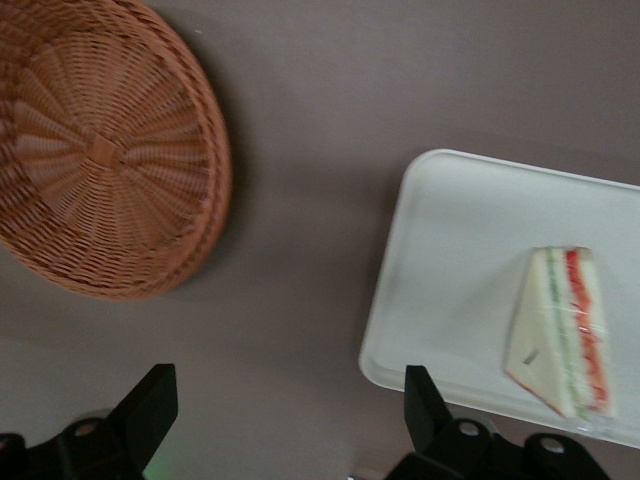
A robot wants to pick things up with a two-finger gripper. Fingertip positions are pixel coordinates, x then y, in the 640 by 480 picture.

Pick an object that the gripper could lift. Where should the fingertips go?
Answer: [[526, 407], [619, 393]]

